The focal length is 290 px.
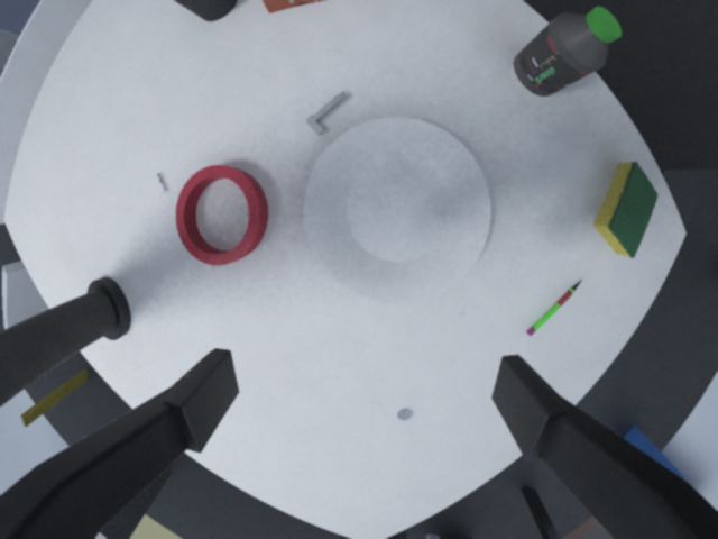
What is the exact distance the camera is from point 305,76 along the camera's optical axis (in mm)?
240

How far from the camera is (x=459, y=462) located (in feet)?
1.10

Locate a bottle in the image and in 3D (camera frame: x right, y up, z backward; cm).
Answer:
(565, 51), at (17.4, 18.3, -14.6)

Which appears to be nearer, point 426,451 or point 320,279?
point 320,279

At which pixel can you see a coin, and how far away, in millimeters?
(404, 414), 314 millimeters

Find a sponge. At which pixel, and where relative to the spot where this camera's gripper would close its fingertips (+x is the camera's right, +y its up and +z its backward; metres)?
(626, 209), offset (0.302, 0.111, -0.118)

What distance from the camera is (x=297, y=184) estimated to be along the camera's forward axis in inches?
10.41

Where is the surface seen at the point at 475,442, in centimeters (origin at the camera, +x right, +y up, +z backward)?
(16.1, -24.1, -32.7)

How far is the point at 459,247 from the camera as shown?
260mm

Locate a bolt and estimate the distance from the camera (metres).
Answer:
(162, 184), 0.262 metres

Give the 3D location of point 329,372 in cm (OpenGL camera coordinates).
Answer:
(-3.3, -11.5, -30.6)

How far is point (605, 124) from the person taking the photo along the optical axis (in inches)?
9.10

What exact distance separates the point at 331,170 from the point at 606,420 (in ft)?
8.38

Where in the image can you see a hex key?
(324, 112)

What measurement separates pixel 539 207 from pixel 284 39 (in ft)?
1.07

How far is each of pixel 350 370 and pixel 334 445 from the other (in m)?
0.13

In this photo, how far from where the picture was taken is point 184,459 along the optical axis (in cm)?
156.1

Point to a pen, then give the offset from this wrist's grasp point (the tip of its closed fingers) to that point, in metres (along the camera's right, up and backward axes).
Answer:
(552,309), offset (0.219, -0.003, -0.174)

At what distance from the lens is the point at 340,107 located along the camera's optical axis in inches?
9.73

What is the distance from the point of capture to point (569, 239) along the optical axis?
0.27 metres

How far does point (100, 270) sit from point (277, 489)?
1.424 feet

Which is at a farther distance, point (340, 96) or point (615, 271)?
point (615, 271)
